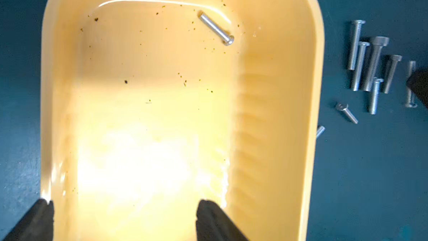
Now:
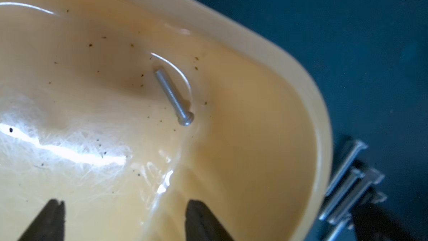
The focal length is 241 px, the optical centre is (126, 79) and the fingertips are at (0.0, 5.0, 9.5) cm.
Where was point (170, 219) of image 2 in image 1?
[244, 114]
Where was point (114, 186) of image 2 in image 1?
[198, 104]
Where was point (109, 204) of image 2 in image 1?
[198, 115]
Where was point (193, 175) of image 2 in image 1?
[247, 77]
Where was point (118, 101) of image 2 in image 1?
[184, 44]
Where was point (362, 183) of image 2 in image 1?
[375, 49]
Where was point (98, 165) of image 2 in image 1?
[184, 91]
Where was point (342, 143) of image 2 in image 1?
[347, 29]
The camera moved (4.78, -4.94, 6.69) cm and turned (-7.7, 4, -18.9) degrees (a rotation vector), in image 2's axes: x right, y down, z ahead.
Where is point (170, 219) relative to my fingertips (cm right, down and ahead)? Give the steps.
Same point in image 1: (244, 114)
Lens distortion: small
Without the rotation = (244, 114) rotated by (7.7, -4, 18.9) degrees = (210, 113)
Shift in y = 113 - 219 = -106 px
Pixels from centre = 113 - 79 = 34 px
Depth = (focal length * move down - pixels from centre * move ahead) / shift = (241 * (-4.94) - 34 * 6.69) / (-106) = (-1190.54 - 227.46) / (-106) = -1418 / (-106) = 13.4 cm
Right of the camera: about 2.4 cm
Down from the camera: about 7.3 cm
Offset = (right, down, depth) - fingertips = (2.4, 7.3, 13.4) - (0.0, 5.0, 9.5) = (2.4, 2.3, 3.9) cm
If I closed now, would that point be between the fingertips? no
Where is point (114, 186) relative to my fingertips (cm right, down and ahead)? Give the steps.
Same point in image 1: (198, 104)
Lens distortion: small
Without the rotation = (198, 104) rotated by (7.7, -4, 18.9) degrees = (173, 91)
Shift in y = 91 - 186 = -95 px
Pixels from centre = 91 - 79 = 12 px
Depth = (focal length * move down - pixels from centre * move ahead) / shift = (241 * (-4.94) - 12 * 6.69) / (-95) = (-1190.54 - 80.28) / (-95) = -1270.82 / (-95) = 13.4 cm
Right of the camera: about -0.7 cm
Down from the camera: about 5.6 cm
Offset = (right, down, depth) - fingertips = (-0.7, 5.6, 13.4) - (0.0, 5.0, 9.5) = (-0.7, 0.6, 3.9) cm
If I closed now, would that point be between the fingertips? no
